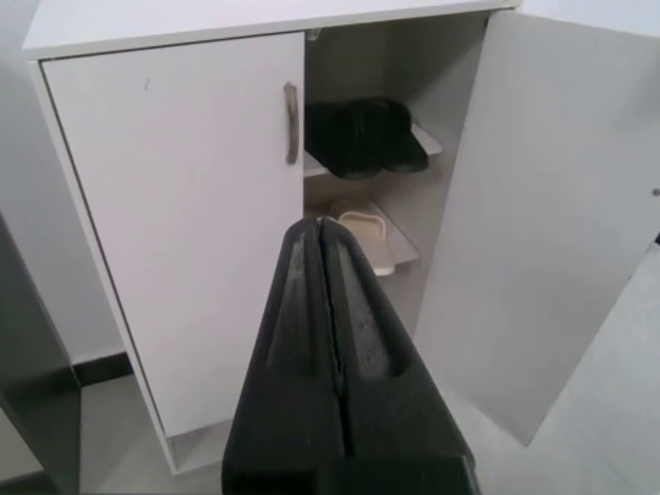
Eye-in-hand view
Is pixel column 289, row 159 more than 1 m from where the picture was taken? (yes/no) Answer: no
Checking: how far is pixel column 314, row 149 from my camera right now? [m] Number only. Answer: 0.643
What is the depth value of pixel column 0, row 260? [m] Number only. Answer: 0.644
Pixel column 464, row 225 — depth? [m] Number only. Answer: 0.692
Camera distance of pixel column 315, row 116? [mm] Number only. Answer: 682
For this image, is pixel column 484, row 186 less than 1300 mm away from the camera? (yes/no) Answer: yes
